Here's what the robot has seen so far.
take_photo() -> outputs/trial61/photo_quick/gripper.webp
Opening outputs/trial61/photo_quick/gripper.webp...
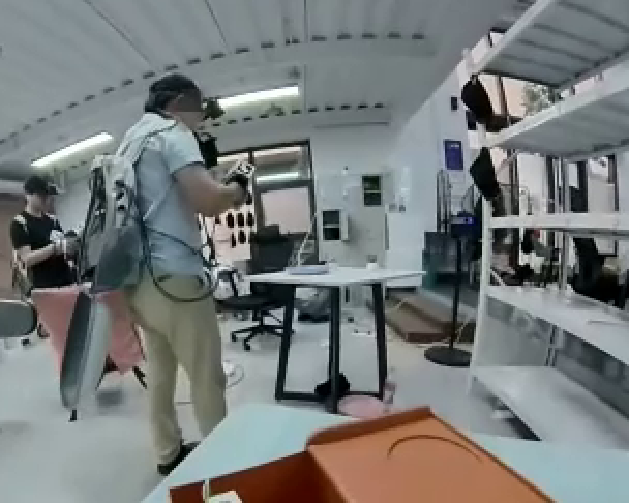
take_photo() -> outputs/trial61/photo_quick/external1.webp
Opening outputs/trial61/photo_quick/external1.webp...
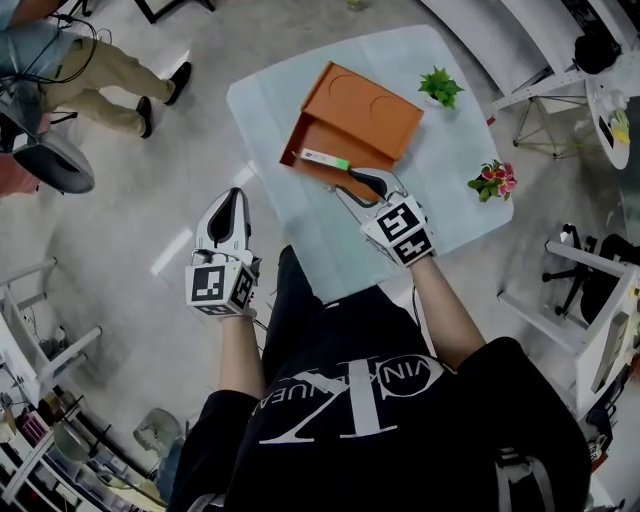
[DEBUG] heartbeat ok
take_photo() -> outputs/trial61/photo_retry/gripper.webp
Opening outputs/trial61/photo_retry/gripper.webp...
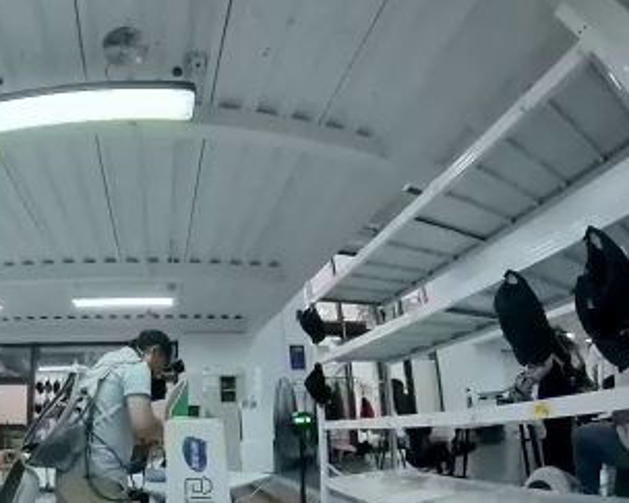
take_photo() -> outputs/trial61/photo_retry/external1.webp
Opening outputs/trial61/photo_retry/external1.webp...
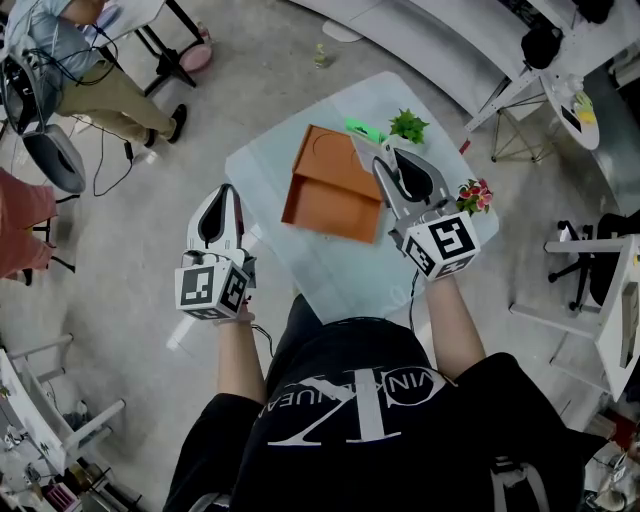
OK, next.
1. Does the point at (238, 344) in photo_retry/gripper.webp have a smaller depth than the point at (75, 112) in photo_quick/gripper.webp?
no
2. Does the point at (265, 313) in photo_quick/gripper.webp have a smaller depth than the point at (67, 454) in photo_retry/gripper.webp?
no
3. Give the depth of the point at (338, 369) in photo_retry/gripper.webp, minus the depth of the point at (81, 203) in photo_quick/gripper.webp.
131 centimeters
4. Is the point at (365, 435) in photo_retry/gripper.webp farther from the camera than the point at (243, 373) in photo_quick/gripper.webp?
yes
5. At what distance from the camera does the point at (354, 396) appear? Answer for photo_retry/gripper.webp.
roughly 559 centimeters
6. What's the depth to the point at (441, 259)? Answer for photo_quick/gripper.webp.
roughly 471 centimeters
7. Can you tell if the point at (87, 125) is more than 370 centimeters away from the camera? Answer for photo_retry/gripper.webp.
no
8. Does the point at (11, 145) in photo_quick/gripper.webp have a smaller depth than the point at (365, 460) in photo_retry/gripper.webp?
yes
